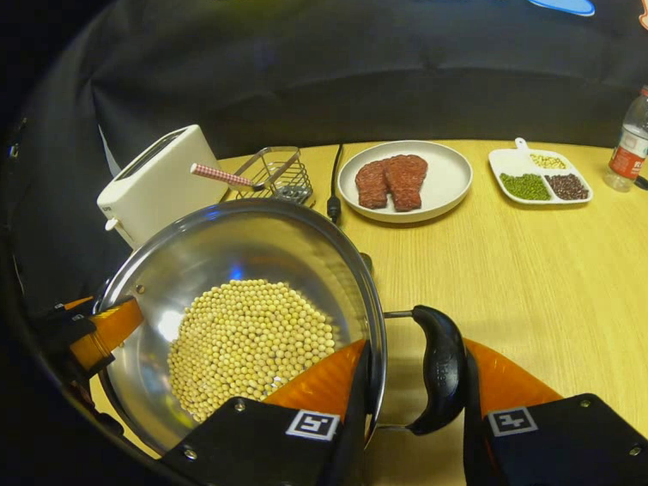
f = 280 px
Can you tell how far the point at (601, 190) is from the camera? A rough figure will do. Answer: About 27 cm.
Give the depth of the point at (497, 196) relative to the camera. A rough figure will do. Answer: About 33 cm.
what depth is the point at (501, 352) at
A rough figure will do. Answer: About 20 cm.
What depth would a depth sensor at the camera report for the point at (389, 331)? A rough figure will do. Answer: About 25 cm.
I'd like the distance from the camera to the point at (173, 254). A rough figure will do. Answer: About 26 cm.
Less than 14 cm from the camera: is that where the point at (437, 371) is? Answer: Yes.
i need the depth for the point at (614, 243)
A rough figure will do. Answer: About 21 cm.
